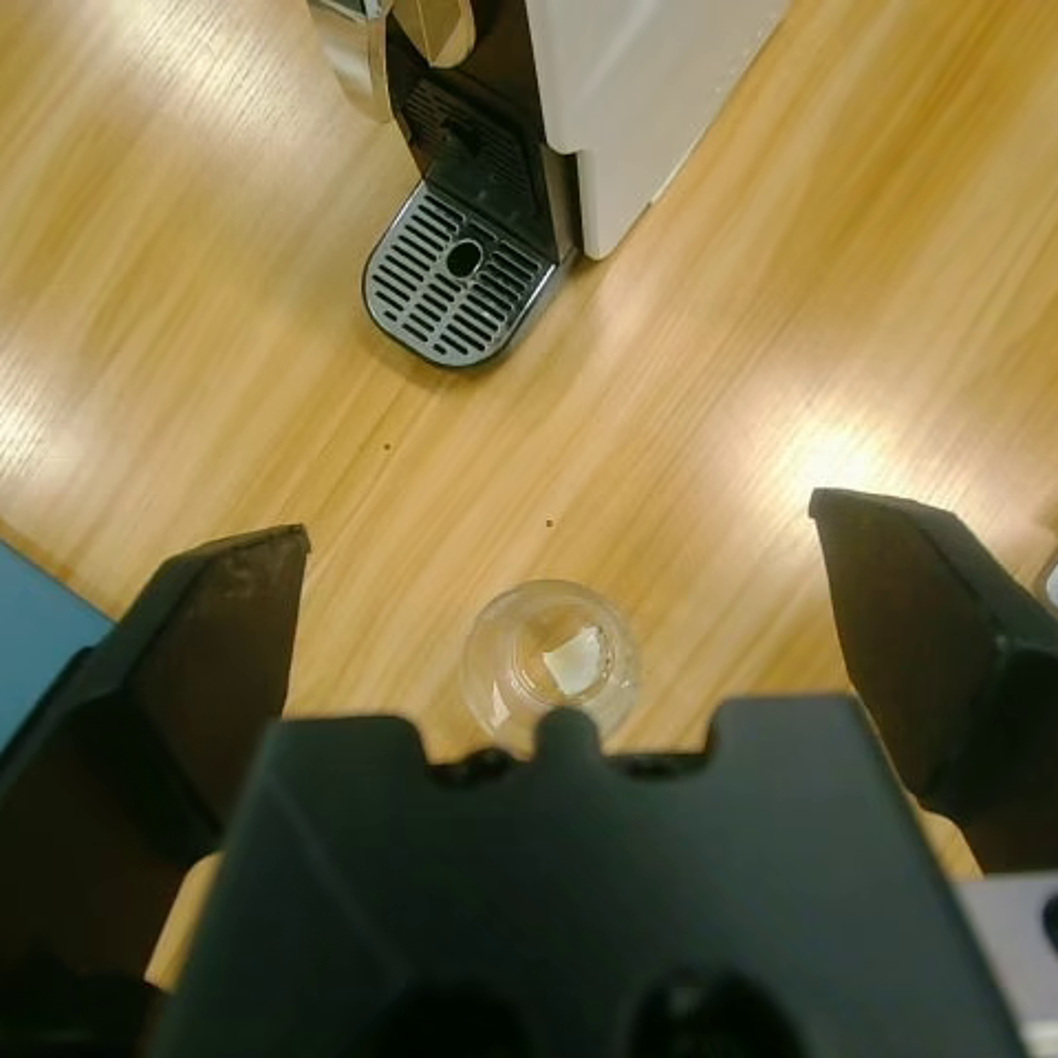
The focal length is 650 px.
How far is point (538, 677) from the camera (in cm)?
33.9
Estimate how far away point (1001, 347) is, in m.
0.328
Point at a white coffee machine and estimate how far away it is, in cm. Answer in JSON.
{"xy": [549, 115], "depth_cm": 22.1}
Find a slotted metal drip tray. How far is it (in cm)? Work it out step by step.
Location: (455, 285)
Edges: (382, 242), (519, 330)
Apparent span = sqrt((519 - 382)^2 + (330 - 242)^2) = 163 px
True span: about 8.3 cm
Distance from the camera = focal length * true span / apparent span = 650 * 8.3 / 163 = 33.1 cm
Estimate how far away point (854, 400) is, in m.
0.333
